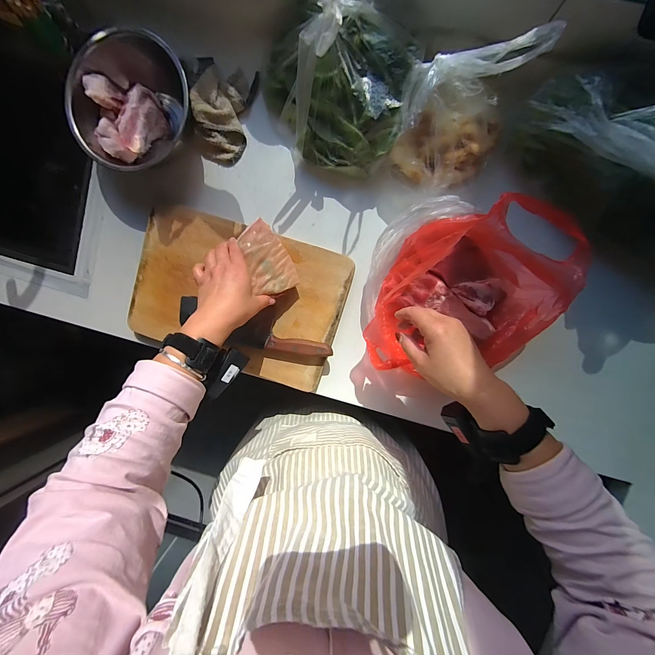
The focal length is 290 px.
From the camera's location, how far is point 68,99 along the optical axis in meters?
0.46

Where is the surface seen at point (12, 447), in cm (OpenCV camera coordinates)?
(-101.5, 38.7, 92.6)

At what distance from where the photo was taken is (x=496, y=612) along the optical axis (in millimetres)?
231

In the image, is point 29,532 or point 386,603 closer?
point 386,603

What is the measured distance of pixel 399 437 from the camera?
61.8 centimetres

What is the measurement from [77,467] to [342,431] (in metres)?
0.34

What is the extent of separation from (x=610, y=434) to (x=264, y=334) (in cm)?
66.7

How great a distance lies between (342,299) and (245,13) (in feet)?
2.01

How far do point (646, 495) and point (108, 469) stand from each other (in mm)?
869

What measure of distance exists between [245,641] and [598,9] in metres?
0.72

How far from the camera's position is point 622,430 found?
0.54 metres

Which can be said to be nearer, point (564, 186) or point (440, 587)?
point (440, 587)

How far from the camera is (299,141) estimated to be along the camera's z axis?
46.3 centimetres

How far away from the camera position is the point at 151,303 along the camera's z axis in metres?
0.54

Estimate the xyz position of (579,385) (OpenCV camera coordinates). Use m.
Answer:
(0.461, 0.107, 0.531)

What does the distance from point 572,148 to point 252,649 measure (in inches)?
25.92

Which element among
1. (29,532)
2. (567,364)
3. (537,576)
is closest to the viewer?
(29,532)

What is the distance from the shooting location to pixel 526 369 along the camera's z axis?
56.7cm

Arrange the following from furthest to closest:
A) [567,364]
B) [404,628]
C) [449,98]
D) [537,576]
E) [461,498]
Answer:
[567,364] → [461,498] → [449,98] → [537,576] → [404,628]

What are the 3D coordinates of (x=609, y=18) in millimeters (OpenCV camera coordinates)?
(339, -371, 348)

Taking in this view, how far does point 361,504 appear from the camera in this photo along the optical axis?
271 millimetres

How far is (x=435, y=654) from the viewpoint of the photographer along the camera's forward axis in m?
0.18

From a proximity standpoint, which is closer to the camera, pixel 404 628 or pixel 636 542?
pixel 404 628
